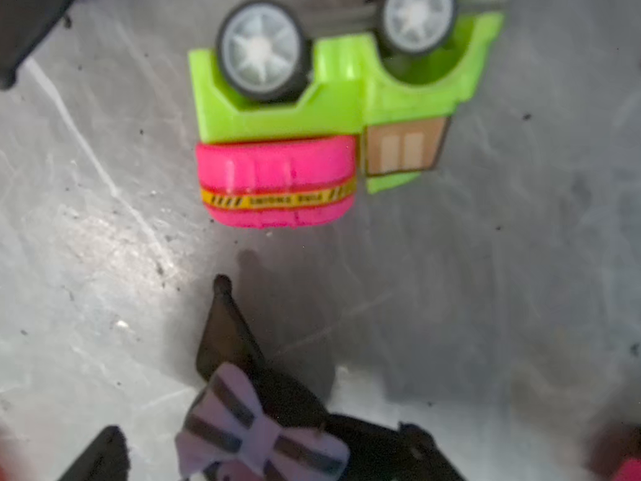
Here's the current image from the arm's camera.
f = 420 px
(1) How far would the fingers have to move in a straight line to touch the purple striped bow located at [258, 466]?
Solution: 1.1 centimeters.
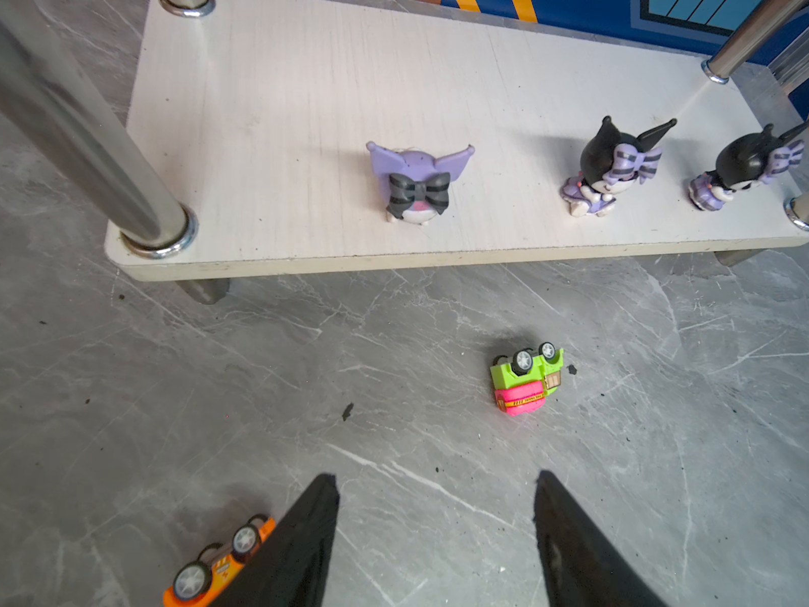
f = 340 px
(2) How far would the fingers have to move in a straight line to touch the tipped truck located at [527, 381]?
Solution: 14.2 centimeters.
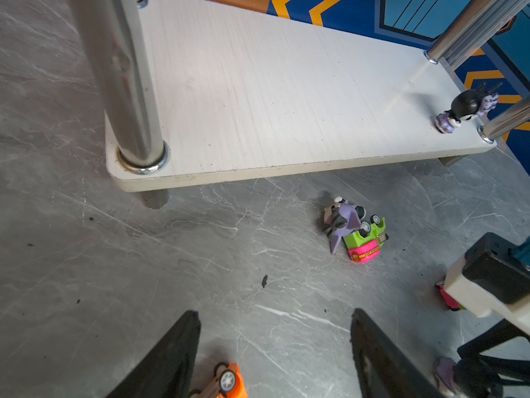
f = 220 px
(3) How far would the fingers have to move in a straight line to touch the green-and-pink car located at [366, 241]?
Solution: 17.3 centimeters.
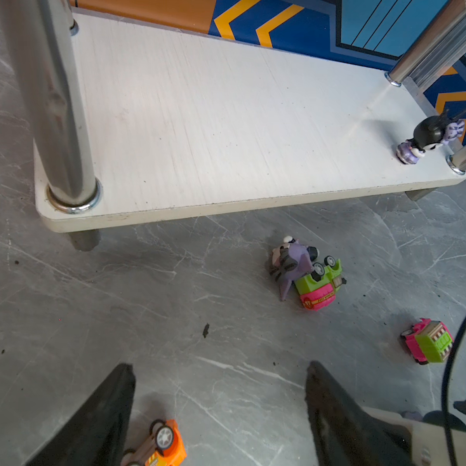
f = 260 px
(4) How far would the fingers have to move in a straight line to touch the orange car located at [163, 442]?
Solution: 9.7 centimeters.
